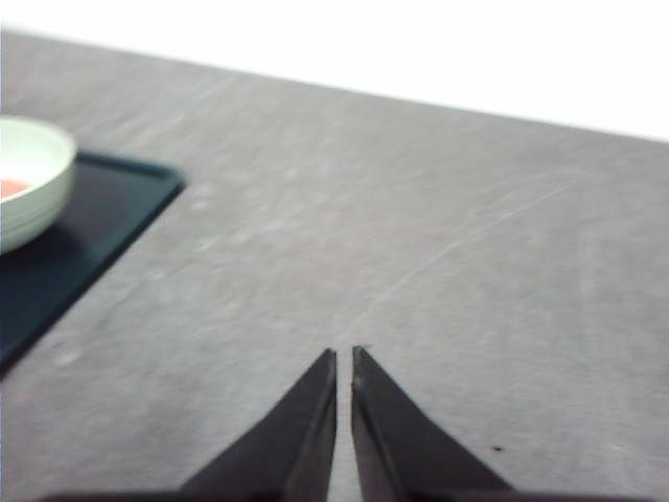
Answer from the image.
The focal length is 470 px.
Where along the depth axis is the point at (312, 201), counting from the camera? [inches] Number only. 16.9
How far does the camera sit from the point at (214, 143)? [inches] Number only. 19.7
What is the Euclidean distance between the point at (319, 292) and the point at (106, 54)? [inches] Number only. 22.5
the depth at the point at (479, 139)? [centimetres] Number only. 59.7
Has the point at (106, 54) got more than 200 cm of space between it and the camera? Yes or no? no
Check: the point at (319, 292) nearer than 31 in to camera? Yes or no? yes
